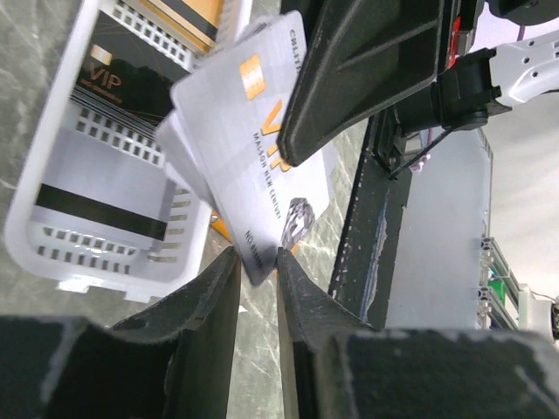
Input: Which one is deeper in the image, the surface at x=141, y=51 or the surface at x=306, y=297?
Output: surface at x=141, y=51
Input: Okay, the surface at x=165, y=279 versus the grey-white card at x=254, y=148: which one's closer to the camera?
Output: grey-white card at x=254, y=148
Input: I need to know which of the surface at x=474, y=156 and the surface at x=205, y=50 is farther from the camera.
Output: surface at x=474, y=156
Input: I need to know: is the surface at x=288, y=162 over 6 centimeters from the camera? (yes/no)
Output: yes
Input: is the camera less than 42 centimeters away from the surface at x=64, y=133
(yes/no)
Output: yes
Input: Estimate how far the surface at x=474, y=156 lies from the grey-white card at x=254, y=148 in the physical scene. (in centimeters) Just the number.
Output: 90.2
